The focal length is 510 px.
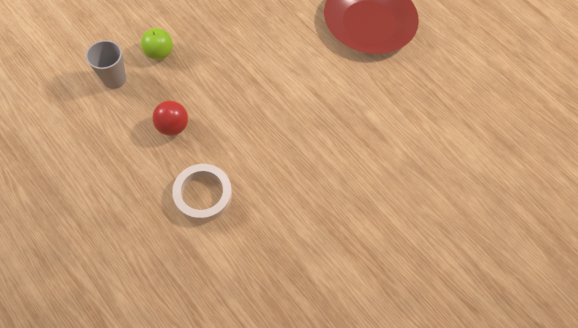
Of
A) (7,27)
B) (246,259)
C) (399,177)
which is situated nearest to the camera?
(246,259)

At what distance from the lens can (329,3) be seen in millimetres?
1133

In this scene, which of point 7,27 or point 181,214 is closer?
point 181,214

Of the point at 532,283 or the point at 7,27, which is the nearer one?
the point at 532,283

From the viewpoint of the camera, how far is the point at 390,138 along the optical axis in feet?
3.348

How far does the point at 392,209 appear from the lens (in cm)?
95.6

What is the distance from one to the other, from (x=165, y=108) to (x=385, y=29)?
517mm

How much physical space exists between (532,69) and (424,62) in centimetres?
23.7

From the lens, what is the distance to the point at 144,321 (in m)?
0.846

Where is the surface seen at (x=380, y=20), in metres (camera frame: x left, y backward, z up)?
(-0.204, -1.144, 0.320)

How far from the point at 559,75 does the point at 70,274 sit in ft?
3.468

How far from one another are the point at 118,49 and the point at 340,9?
0.487 m

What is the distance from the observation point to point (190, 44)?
1.091 metres

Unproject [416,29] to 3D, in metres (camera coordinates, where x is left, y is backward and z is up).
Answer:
(-0.277, -1.112, 0.292)

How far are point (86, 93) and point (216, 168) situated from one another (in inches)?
12.57

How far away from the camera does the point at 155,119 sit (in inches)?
37.42

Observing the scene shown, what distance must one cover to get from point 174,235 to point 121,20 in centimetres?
50.4

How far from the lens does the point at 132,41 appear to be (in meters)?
1.087

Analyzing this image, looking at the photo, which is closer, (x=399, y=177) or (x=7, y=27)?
(x=399, y=177)

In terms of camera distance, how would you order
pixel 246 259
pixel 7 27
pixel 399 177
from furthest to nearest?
1. pixel 7 27
2. pixel 399 177
3. pixel 246 259

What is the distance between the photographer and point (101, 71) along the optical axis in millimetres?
967

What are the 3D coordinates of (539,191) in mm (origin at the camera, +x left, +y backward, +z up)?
(-482, -988, -53)

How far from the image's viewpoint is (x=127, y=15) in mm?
1116
